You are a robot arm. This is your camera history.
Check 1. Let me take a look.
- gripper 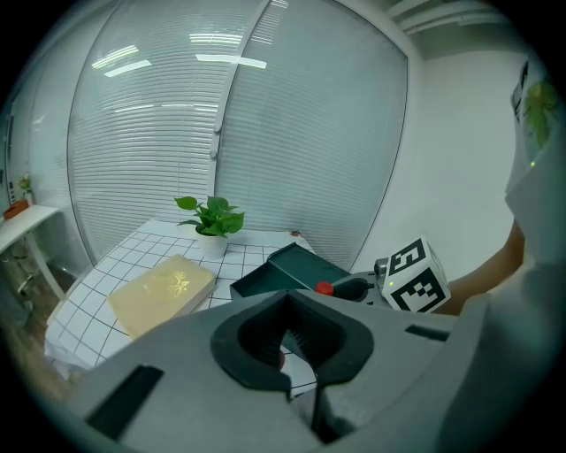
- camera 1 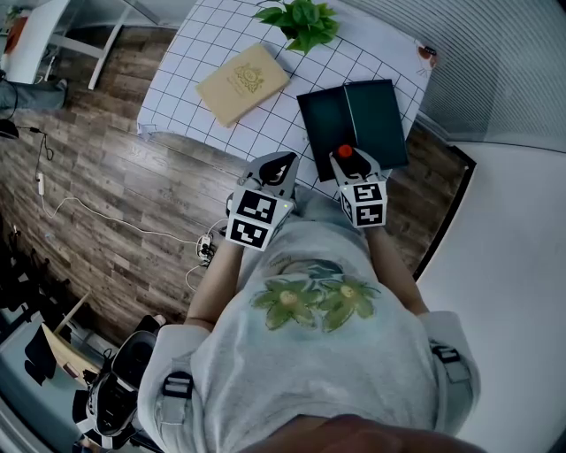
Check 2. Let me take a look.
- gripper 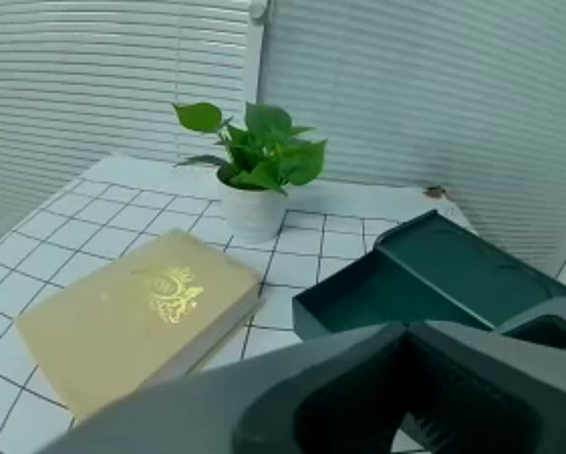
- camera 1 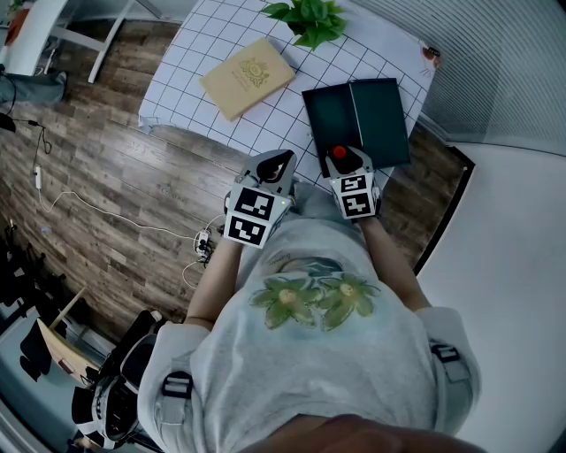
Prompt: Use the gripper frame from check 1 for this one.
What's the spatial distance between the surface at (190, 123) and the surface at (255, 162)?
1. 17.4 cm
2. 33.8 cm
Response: 2.

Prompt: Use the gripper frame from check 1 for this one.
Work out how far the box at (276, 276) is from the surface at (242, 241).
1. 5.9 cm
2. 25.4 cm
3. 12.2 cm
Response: 2.

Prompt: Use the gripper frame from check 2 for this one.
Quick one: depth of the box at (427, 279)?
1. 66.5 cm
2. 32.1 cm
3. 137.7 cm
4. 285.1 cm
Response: 2.

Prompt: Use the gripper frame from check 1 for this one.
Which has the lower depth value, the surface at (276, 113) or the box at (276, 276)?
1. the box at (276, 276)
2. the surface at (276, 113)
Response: 1.

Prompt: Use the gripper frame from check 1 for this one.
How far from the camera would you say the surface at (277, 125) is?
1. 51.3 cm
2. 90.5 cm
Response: 1.

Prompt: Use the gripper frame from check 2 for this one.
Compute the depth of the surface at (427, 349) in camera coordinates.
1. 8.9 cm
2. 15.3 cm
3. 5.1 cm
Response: 1.

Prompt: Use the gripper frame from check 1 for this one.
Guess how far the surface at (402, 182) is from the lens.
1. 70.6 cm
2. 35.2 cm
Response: 1.

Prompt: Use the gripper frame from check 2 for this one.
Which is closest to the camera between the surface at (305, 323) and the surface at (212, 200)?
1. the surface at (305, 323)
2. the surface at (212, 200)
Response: 1.

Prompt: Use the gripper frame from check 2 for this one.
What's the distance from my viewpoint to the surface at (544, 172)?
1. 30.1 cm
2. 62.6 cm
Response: 2.

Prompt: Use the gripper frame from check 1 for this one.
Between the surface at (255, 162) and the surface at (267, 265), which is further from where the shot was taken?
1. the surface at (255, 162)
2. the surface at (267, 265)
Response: 1.

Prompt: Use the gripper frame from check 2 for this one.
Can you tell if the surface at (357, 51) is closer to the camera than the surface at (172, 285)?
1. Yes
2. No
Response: 2.

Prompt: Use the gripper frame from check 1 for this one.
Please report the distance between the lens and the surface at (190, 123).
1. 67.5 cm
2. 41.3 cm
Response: 2.

